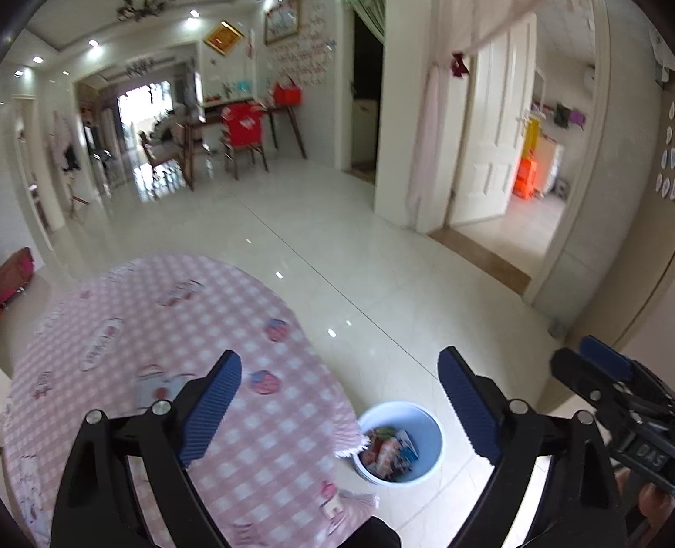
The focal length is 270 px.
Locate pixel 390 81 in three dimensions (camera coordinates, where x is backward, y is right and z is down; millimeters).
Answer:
(-1289, 315, -1161)

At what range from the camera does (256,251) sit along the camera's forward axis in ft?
5.106

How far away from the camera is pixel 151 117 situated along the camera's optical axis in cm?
347.1

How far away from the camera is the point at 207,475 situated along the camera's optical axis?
16.0 cm

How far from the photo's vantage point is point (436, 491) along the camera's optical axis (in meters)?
0.605

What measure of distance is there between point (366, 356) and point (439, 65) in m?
1.507

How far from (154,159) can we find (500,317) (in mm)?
3240

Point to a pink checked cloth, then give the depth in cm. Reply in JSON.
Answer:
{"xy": [162, 336], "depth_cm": 26.7}

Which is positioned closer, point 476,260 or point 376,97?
point 476,260

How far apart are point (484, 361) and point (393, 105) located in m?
1.470

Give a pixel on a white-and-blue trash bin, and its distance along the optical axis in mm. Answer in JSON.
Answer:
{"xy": [428, 432], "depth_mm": 622}

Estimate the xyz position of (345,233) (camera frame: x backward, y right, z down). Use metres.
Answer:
(-1.708, 0.054, -0.256)

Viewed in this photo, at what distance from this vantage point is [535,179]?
2.510m

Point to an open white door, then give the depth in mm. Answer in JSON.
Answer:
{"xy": [493, 131], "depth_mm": 1454}

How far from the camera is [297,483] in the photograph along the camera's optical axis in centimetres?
16.6

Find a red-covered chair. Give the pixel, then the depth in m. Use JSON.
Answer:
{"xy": [243, 126], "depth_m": 2.207}

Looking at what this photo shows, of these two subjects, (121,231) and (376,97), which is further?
(376,97)

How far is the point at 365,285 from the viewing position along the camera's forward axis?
1.338 metres

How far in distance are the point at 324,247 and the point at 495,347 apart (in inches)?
42.89

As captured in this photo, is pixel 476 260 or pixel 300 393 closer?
pixel 300 393

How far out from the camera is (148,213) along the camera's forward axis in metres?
2.071
